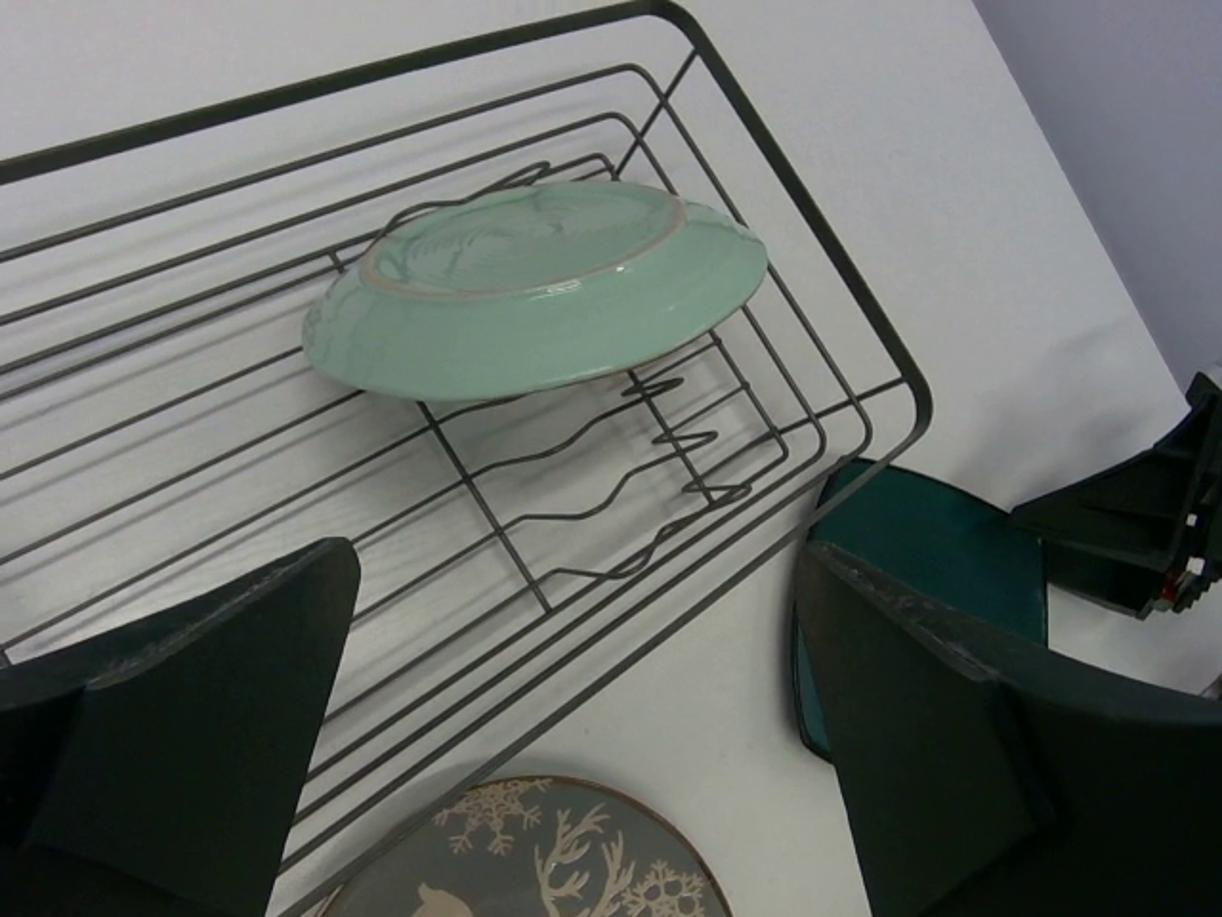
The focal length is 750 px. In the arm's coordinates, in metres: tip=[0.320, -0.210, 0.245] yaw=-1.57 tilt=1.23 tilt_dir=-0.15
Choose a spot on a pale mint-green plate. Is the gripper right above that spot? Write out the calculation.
Pale mint-green plate: pixel (516, 291)
Spot straight below the gripper: (412, 647)
Offset right in the image ≈ 0.006 m
Offset up in the image ≈ 0.108 m
Image right, in the arm's axes = (cos(yaw), sin(yaw)) = (cos(-1.57), sin(-1.57)) = (0.001, -1.000)
Image up, in the arm's axes = (-sin(yaw), cos(yaw)) = (1.000, 0.001)
Move = offset right × image right + offset up × image up = 0.006 × (0.001, -1.000) + 0.108 × (1.000, 0.001) = (0.108, -0.006) m
New position = tip + move = (0.320, -0.210) + (0.108, -0.006) = (0.428, -0.216) m
Length of the move = √(0.108² + (-0.006)²) = 0.108 m
Lined up (within 0.02 m)? 0.108 ≥ 0.02, so no
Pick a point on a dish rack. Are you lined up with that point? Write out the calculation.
Dish rack: pixel (545, 533)
Spot straight below the gripper: (412, 647)
Offset right in the image ≈ 0.062 m
Offset up in the image ≈ 0.060 m
Image right, in the arm's axes = (cos(yaw), sin(yaw)) = (cos(-1.57), sin(-1.57)) = (0.001, -1.000)
Image up, in the arm's axes = (-sin(yaw), cos(yaw)) = (1.000, 0.001)
Move = offset right × image right + offset up × image up = 0.062 × (0.001, -1.000) + 0.060 × (1.000, 0.001) = (0.060, -0.062) m
New position = tip + move = (0.320, -0.210) + (0.060, -0.062) = (0.380, -0.272) m
Length of the move = √(0.060² + (-0.062)²) = 0.086 m
Lined up (within 0.02 m)? 0.086 ≥ 0.02, so no
